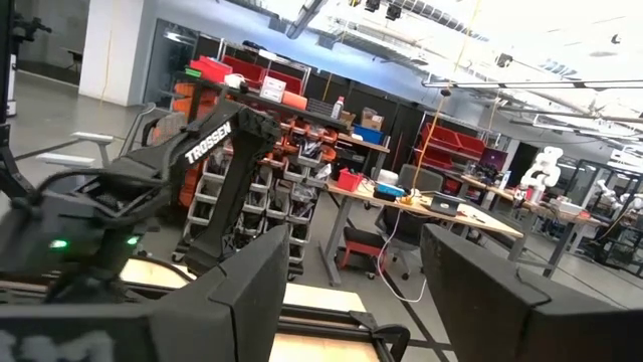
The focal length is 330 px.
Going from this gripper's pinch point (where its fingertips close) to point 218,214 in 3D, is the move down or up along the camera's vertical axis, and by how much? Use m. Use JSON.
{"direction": "down", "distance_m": 0.040}

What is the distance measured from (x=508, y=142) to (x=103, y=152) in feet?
17.67

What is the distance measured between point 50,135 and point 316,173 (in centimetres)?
306.1

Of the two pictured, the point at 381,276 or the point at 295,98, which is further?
the point at 381,276

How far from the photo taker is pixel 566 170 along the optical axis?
516.4 cm

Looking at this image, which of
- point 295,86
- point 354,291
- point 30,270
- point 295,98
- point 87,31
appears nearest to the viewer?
point 30,270

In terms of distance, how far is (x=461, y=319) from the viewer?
80mm

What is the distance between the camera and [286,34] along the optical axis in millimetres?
5130

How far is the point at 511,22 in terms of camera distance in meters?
4.03

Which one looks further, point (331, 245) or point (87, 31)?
point (87, 31)

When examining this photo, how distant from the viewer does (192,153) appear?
17.31 inches

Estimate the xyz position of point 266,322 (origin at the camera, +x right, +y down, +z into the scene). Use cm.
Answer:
(-1.4, 3.4, 7.9)

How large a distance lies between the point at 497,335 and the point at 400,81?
568.0 centimetres

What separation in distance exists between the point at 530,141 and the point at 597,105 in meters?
0.98

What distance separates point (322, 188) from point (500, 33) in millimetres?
3683

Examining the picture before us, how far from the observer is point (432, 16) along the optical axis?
13.450ft

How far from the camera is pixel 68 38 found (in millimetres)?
4740

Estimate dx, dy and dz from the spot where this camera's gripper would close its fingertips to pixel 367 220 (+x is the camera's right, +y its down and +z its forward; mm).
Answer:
(530, 443, 3862)

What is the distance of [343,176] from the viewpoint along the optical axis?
7.853 feet

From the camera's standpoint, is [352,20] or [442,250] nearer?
[442,250]

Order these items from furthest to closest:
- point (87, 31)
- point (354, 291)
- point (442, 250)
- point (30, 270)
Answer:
point (87, 31) → point (354, 291) → point (30, 270) → point (442, 250)

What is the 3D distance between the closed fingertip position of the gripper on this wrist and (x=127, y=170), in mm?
359

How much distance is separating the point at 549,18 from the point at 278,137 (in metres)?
4.60

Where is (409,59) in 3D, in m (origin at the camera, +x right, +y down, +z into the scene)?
(1.391, -1.979, 5.203)

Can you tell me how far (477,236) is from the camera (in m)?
3.75

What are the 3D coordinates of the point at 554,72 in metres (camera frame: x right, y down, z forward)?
(3.301, -1.571, 4.587)

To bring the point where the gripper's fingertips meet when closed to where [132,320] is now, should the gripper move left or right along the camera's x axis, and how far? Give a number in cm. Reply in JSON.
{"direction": "left", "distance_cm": 3.1}
